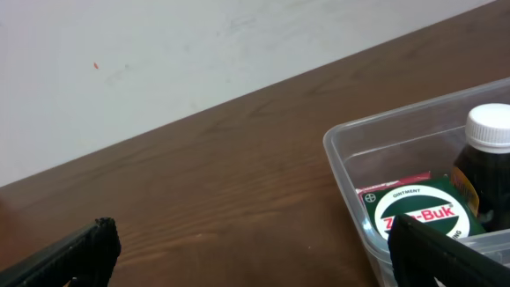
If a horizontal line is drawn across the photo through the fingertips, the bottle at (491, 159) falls above it.
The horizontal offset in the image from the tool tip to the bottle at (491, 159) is 16 cm to the right.
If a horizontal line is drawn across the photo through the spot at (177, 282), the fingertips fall above it.
